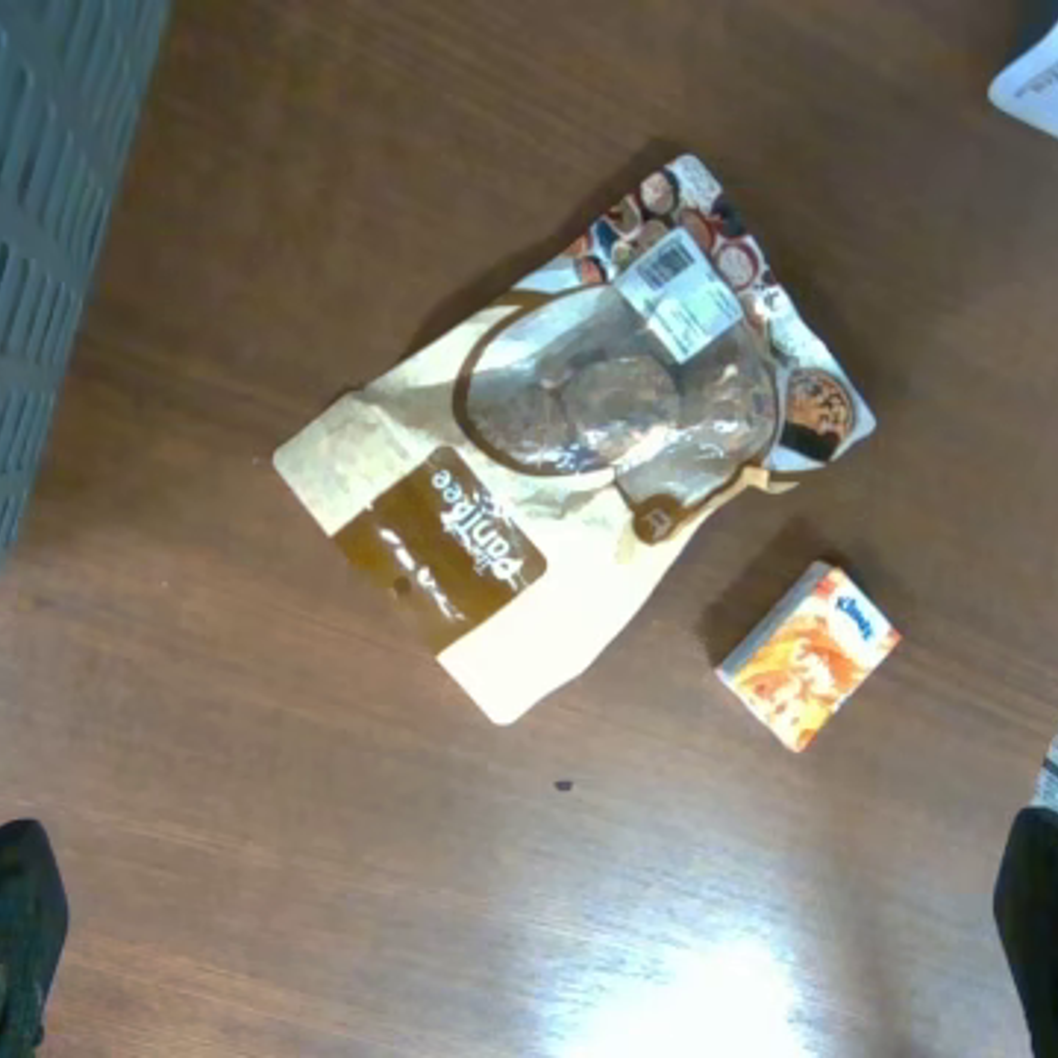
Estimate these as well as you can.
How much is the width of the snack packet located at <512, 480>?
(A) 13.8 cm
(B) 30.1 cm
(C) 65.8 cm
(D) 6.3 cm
A
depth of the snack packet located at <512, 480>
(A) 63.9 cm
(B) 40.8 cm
B
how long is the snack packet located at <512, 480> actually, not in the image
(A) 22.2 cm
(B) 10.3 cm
A
